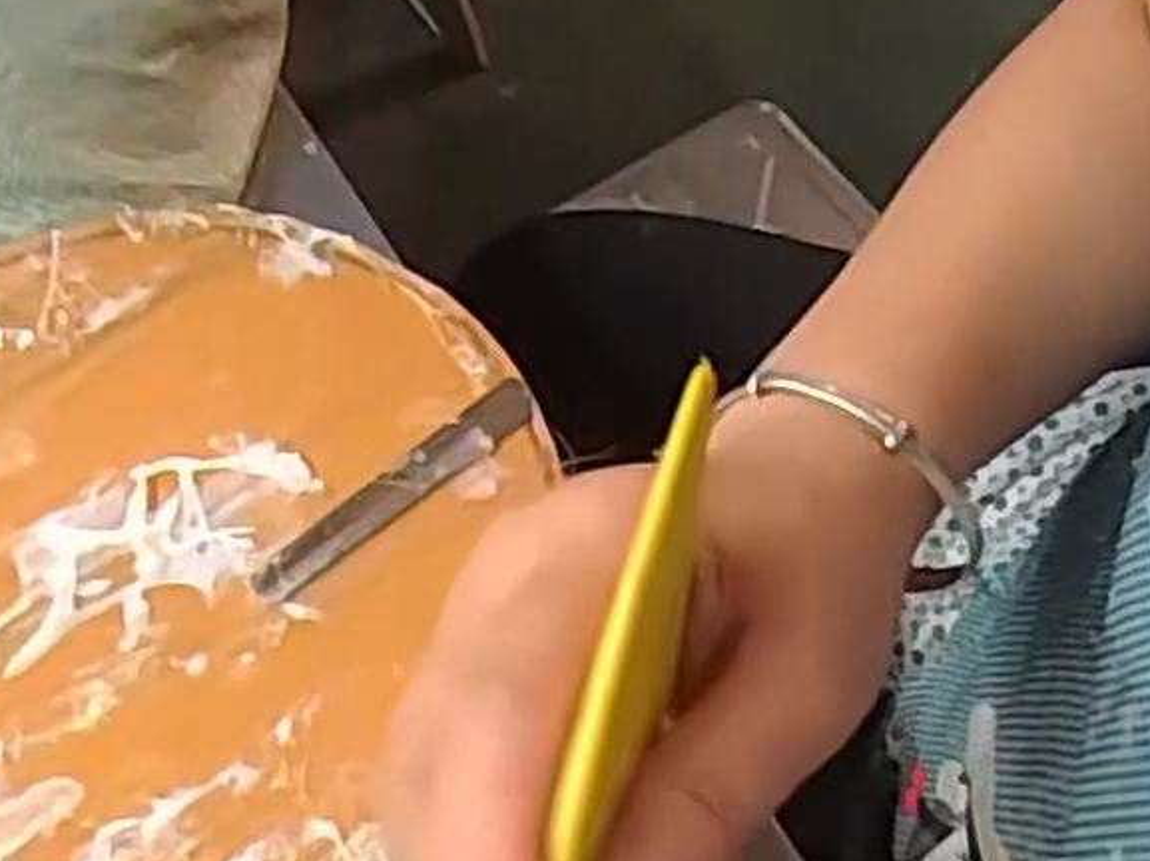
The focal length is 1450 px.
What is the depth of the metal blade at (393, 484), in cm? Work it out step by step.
Edge pixels: (259, 595), (528, 393)
Actual span ~ 9.3 cm
Span in the image = sqrt((528 - 259)**2 + (595 - 393)**2) = 336 px
Distance from the camera = focal length * actual span / span in the image = 1450 * 9.3 / 336 = 40.1 cm
